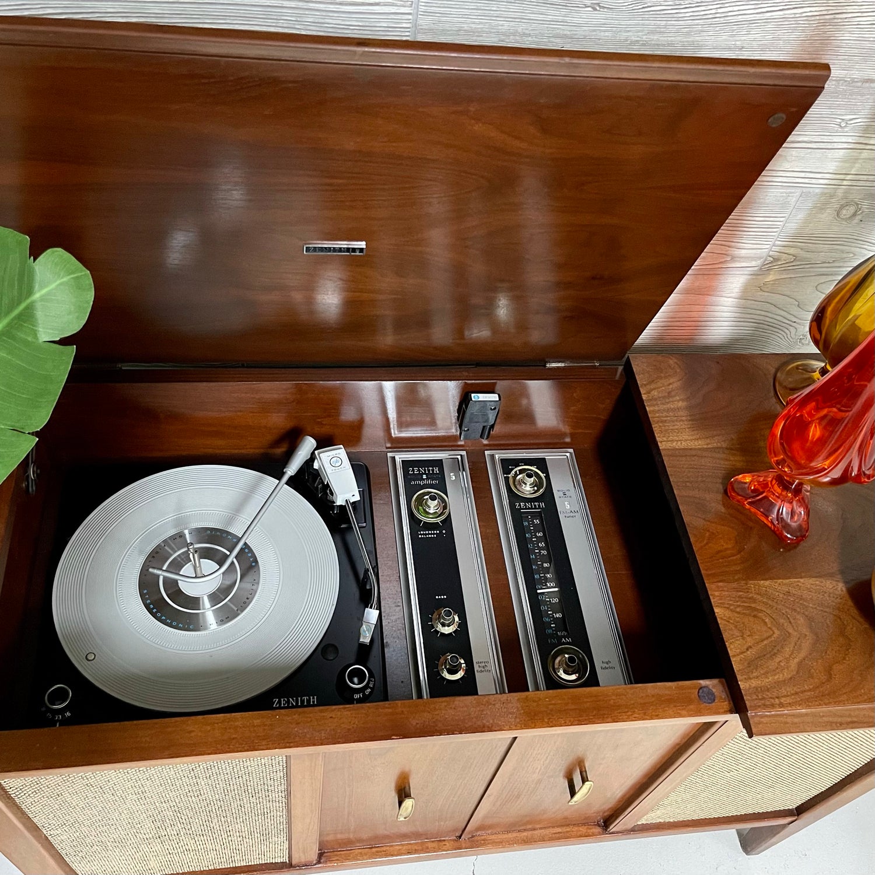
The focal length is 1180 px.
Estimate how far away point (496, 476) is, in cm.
125.7
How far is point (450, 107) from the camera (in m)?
0.927
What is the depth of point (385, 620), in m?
1.156
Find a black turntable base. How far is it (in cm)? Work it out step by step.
Pixel: (297, 690)
Opposite edges: (37, 635), (367, 601)
Apparent size = sqrt((367 - 37)^2 + (635 - 601)^2) = 332 px
True size ≈ 31.0 cm
Distance from the camera = focal length * true size / apparent size = 1180 * 31.0 / 332 = 110.2 cm
